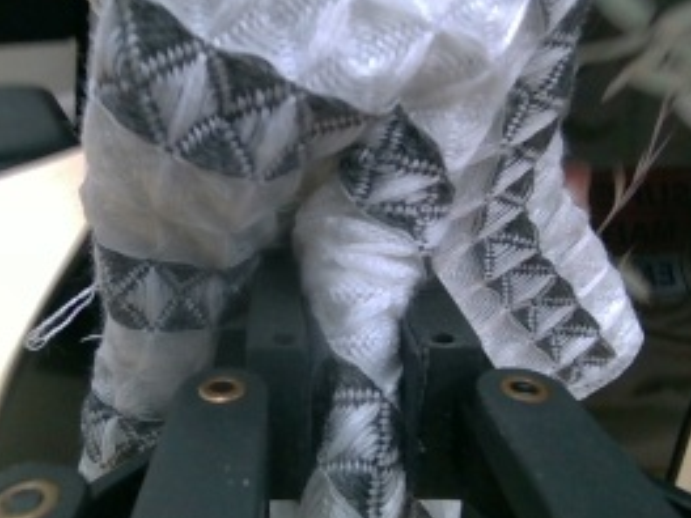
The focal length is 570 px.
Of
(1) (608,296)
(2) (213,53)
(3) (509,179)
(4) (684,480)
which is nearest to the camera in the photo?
(2) (213,53)

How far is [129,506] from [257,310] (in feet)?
0.102

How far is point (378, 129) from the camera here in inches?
3.32

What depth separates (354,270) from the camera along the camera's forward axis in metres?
0.086

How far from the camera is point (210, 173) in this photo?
0.078 m

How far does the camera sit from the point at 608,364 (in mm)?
138

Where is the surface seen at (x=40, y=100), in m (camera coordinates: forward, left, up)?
(1.113, 0.631, 0.329)

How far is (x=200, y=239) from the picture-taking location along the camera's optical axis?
8.6cm

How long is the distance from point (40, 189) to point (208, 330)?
406mm

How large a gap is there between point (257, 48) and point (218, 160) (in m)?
0.016

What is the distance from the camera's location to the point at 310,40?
7.5 cm

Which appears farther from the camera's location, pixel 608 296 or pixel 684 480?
pixel 684 480

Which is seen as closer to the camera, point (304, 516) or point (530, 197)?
point (304, 516)

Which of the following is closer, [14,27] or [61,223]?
[61,223]

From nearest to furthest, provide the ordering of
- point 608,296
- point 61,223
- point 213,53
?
point 213,53, point 608,296, point 61,223

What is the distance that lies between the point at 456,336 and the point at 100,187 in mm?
56

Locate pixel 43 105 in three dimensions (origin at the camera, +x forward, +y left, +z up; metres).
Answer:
(1.099, 0.618, 0.314)

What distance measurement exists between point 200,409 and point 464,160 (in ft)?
0.177

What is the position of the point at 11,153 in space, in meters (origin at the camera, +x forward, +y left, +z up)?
(0.949, 0.593, 0.189)

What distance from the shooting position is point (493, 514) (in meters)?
0.070

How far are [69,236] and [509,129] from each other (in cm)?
36.6

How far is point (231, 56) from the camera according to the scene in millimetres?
73

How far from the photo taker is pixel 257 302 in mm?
85
